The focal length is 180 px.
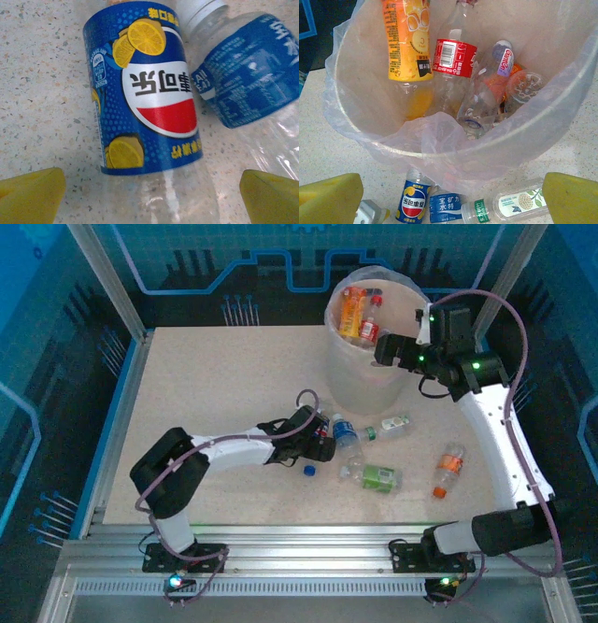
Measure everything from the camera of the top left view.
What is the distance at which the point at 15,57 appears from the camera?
0.412 ft

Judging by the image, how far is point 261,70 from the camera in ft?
0.302

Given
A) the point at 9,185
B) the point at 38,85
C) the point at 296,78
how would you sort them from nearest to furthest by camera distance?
the point at 9,185
the point at 296,78
the point at 38,85

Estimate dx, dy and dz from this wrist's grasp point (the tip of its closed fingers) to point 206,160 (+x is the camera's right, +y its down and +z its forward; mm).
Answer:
(44, 4, 50)

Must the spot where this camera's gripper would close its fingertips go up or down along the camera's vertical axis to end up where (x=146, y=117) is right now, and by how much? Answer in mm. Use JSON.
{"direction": "up", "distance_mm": 32}

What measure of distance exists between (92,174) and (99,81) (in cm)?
7.3

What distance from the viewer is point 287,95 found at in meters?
0.091

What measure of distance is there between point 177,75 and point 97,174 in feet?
0.292

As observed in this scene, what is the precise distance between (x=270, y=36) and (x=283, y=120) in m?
0.044

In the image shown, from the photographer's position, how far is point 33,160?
0.396 feet

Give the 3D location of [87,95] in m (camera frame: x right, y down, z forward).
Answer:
(-0.045, -0.012, 0.132)

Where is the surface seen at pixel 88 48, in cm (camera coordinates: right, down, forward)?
(-3.1, -3.2, 9.2)

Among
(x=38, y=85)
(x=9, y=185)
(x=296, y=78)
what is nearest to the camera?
(x=9, y=185)

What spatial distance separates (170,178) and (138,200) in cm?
1.7

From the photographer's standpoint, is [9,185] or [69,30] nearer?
[9,185]

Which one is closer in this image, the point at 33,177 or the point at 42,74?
the point at 33,177

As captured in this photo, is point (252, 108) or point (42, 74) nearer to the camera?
point (252, 108)

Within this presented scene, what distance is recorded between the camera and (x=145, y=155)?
7.7 centimetres

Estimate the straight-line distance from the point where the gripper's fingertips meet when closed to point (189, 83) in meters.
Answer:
0.052

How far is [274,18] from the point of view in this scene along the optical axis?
0.319ft

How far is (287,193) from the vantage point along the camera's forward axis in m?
0.066

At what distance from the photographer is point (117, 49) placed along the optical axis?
8.1 cm

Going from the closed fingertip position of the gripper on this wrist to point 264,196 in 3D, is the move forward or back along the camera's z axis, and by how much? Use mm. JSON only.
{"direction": "back", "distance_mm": 18}

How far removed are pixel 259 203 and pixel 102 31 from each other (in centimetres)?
10.4

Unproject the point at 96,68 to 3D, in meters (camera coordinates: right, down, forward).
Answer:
(-0.025, -0.021, 0.087)

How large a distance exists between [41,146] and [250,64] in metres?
0.138

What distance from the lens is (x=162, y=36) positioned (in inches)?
3.30
